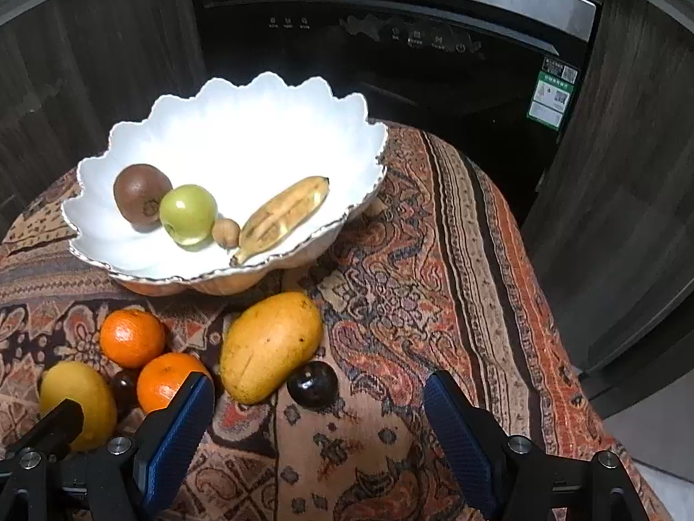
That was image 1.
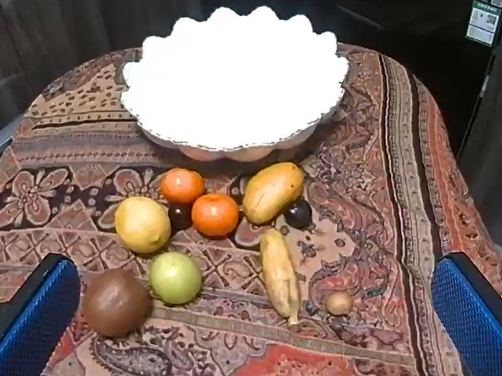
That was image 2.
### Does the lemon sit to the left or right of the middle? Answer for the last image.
left

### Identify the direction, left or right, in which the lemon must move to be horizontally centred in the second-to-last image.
right

